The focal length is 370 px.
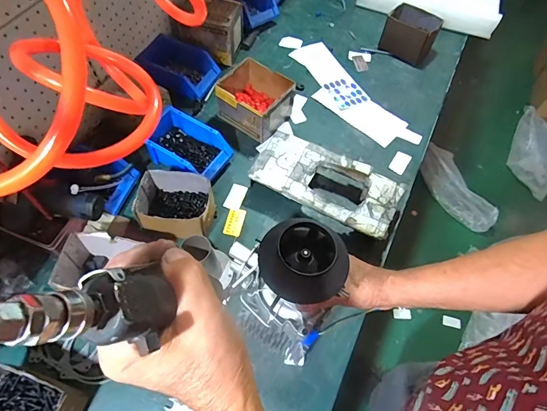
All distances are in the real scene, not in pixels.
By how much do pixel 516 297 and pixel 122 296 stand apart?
39.7 cm

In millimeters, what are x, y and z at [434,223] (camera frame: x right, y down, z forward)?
(728, 79, 1678)

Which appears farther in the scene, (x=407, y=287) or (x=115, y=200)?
(x=115, y=200)

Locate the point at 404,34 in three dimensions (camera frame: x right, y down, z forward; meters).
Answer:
(0.369, -0.482, 1.045)

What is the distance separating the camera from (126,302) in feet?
0.670

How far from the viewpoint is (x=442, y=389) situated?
344mm

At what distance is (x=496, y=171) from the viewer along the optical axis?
186.4cm

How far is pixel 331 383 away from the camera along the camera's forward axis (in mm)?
660

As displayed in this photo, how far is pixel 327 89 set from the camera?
1019 millimetres

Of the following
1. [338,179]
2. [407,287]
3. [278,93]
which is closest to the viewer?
[407,287]

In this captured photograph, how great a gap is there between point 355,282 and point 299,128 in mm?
547

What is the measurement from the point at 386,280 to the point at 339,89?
0.676 meters

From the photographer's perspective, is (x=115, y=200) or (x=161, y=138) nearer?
(x=115, y=200)

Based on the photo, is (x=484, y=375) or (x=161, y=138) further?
(x=161, y=138)

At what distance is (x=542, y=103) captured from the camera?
2.046 meters

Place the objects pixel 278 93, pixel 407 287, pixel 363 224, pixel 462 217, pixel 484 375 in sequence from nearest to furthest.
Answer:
1. pixel 484 375
2. pixel 407 287
3. pixel 363 224
4. pixel 278 93
5. pixel 462 217

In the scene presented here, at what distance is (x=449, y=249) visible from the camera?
5.303 feet

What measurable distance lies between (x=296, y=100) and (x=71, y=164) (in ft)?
2.612

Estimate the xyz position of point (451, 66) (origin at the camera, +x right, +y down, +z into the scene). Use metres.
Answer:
(0.540, -0.420, 1.125)

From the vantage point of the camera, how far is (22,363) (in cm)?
63.2

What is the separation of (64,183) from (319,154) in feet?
1.699

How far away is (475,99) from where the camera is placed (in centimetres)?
216.6

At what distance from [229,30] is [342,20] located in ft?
1.419
